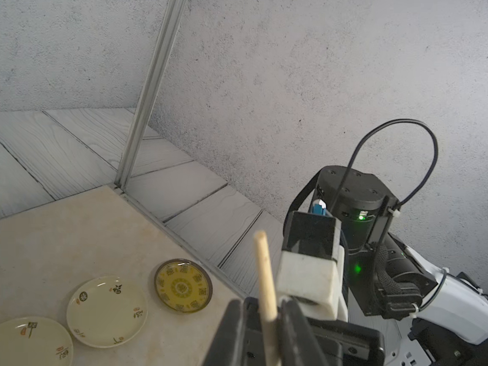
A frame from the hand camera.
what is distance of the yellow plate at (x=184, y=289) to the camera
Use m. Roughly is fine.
0.70 m
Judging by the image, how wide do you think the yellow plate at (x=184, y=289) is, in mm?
148 mm
